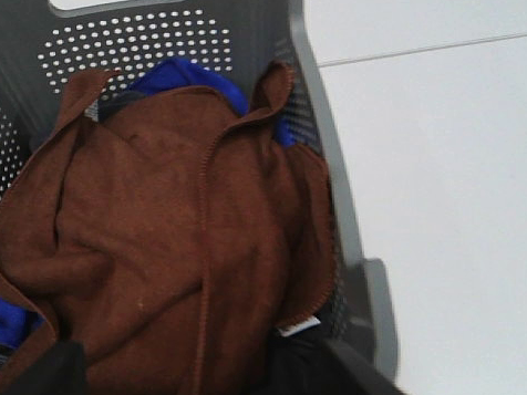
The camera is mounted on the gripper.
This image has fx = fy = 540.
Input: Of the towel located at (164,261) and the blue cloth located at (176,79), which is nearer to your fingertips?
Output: towel
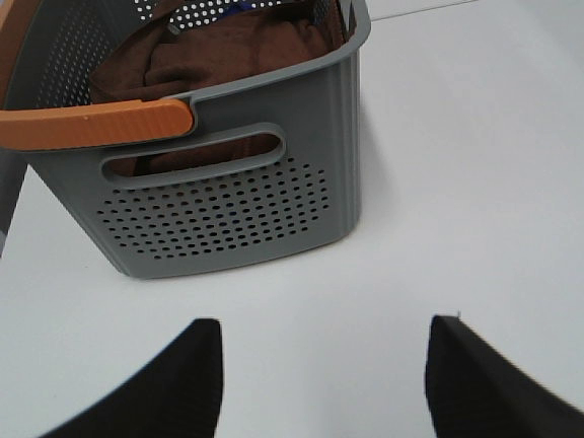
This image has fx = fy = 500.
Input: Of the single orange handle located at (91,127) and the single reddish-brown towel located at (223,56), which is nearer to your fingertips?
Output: single orange handle
